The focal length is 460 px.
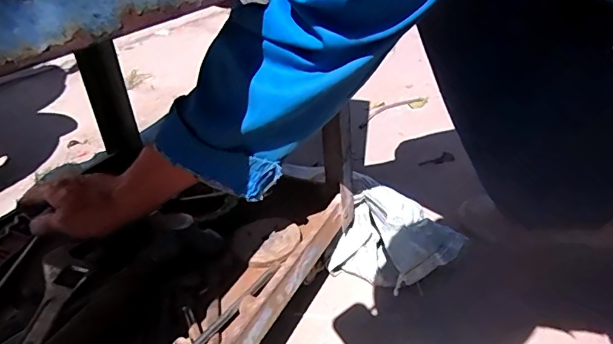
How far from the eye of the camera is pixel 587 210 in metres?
0.514

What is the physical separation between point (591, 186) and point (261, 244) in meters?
0.376

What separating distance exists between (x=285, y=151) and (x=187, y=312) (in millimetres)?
187

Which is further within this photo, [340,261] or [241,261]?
[340,261]

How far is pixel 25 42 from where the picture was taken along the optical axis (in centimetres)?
19.5

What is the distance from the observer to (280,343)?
1.747 ft

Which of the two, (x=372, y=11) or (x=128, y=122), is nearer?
(x=372, y=11)

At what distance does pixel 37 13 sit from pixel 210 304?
1.102 feet

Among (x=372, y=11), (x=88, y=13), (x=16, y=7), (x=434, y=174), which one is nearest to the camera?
(x=16, y=7)

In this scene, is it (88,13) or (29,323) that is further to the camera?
(29,323)

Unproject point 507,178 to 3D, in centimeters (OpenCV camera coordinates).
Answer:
(22.5, 0.8, 51.1)

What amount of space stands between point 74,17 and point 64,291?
350mm

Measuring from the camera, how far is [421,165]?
0.814 m

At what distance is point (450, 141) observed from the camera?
2.768ft

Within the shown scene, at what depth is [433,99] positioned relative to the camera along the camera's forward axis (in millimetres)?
1017

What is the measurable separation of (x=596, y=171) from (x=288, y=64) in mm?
364

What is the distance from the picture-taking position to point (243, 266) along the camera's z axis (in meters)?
0.513

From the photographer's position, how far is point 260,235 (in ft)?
1.820

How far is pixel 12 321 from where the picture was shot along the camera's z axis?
449 millimetres

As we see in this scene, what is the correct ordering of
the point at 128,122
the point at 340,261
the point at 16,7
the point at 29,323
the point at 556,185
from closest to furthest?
the point at 16,7
the point at 29,323
the point at 556,185
the point at 340,261
the point at 128,122

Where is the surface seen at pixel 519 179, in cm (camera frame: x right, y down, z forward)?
(23.8, 0.8, 51.1)

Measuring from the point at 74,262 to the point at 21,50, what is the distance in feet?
1.202

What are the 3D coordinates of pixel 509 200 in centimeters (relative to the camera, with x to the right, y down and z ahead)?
(23.1, 3.2, 52.1)
